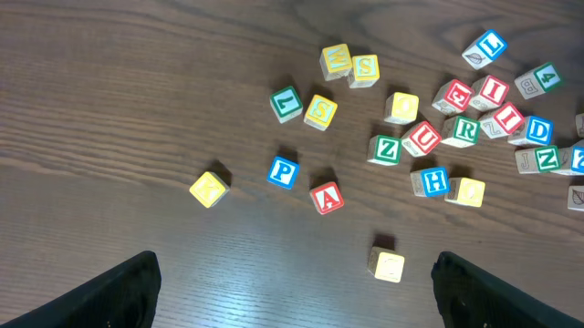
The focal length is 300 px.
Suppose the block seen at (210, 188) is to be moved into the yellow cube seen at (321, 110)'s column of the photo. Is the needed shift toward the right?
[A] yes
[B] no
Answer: [A]
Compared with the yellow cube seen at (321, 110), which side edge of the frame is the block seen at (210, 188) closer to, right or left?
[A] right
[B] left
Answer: [B]
